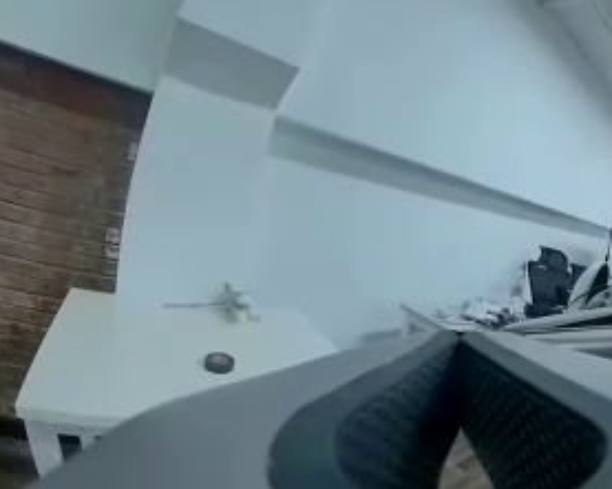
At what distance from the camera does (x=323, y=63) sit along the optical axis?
1.248m

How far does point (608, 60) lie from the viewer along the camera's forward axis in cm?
193.1

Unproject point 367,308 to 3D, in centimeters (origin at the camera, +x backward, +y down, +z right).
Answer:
(-182.8, 35.0, 31.5)

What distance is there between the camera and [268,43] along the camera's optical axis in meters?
0.994

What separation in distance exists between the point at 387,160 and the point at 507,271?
4.862 ft

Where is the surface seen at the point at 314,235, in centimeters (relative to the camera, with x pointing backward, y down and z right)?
(-161.2, -4.0, 3.9)

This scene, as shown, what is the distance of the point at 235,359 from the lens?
0.980 metres

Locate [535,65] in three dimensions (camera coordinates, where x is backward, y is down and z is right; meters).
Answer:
(-1.761, -1.287, 1.568)

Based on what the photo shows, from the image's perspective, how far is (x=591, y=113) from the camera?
7.362 ft

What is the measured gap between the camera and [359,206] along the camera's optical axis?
5.476ft

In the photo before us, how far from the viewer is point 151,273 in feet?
3.928

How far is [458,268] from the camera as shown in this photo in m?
2.061

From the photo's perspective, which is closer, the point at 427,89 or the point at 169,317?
the point at 169,317

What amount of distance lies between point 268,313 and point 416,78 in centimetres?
123.0

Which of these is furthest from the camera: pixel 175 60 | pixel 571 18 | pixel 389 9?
pixel 571 18

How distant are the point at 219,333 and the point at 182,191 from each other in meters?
0.461

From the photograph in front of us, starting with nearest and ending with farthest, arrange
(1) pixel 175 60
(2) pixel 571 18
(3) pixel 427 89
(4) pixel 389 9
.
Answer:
(1) pixel 175 60 → (4) pixel 389 9 → (3) pixel 427 89 → (2) pixel 571 18

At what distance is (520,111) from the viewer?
5.874ft

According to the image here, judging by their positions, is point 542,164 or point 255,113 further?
point 542,164

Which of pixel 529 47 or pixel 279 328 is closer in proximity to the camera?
pixel 279 328

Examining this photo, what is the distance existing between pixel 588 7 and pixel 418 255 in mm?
2349

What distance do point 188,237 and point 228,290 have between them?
23.6cm

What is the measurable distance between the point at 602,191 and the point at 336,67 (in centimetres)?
333.6
